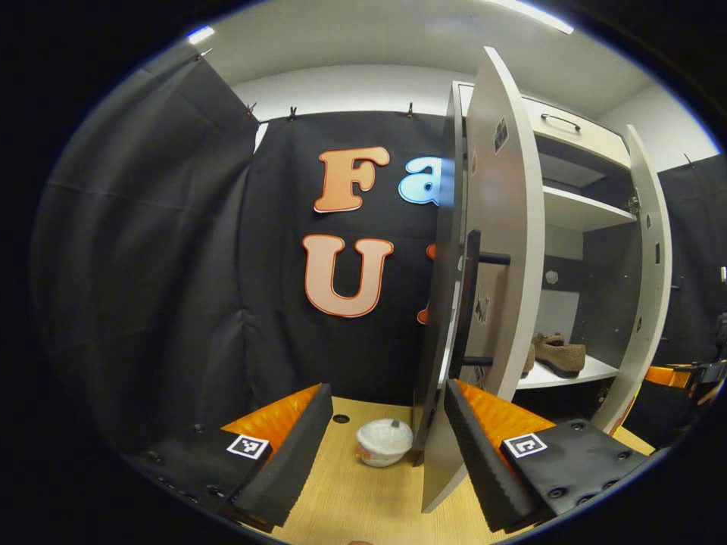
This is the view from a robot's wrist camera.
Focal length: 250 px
### What distance is the shoe cabinet seen at (585, 219) from the camera at?
about 455 mm

### Check whether the spot at pixel (372, 104) lies at a greater depth than the small white lidded bowl seen at (383, 441). Write 1 for yes and 0 for no.
1

### Using depth, how far is the spot at pixel (367, 256) from the shoe cabinet seen at (585, 219)?
about 748 mm

